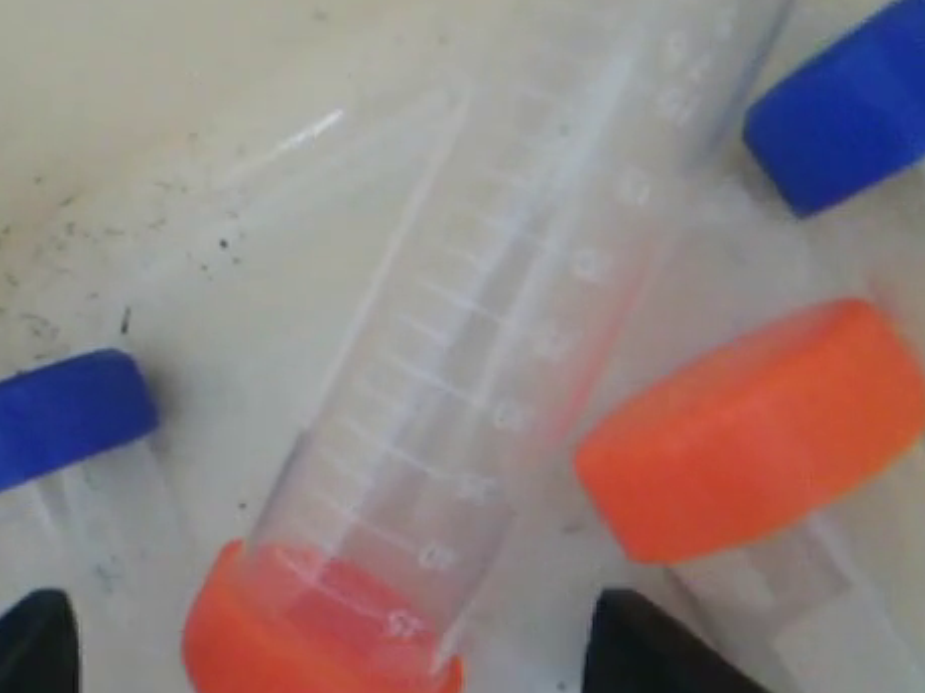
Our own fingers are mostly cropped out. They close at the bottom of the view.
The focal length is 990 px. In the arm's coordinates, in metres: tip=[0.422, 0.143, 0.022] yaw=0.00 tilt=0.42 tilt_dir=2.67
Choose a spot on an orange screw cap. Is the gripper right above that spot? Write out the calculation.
Orange screw cap: at (323, 683)
Where the gripper would land: (339, 660)
Error right in the picture: about 0.001 m
Error up in the picture: about 0.001 m
Picture right, in the arm's axes = (cos(yaw), sin(yaw)) = (cos(0.00), sin(0.00)) = (1.000, 0.000)
Picture up, in the arm's axes = (-sin(yaw), cos(yaw)) = (0.000, 1.000)
Move = error right * picture right + error up * picture up = 0.001 * (1.000, 0.000) + 0.001 * (0.000, 1.000) = (0.001, 0.001) m
New position = tip + move = (0.422, 0.143) + (0.001, 0.001) = (0.423, 0.144) m
Length of the move = sqrt(0.001^2 + 0.001^2) = 0.001 m
Lined up (within 0.02 m)? 0.001 < 0.02, so yes
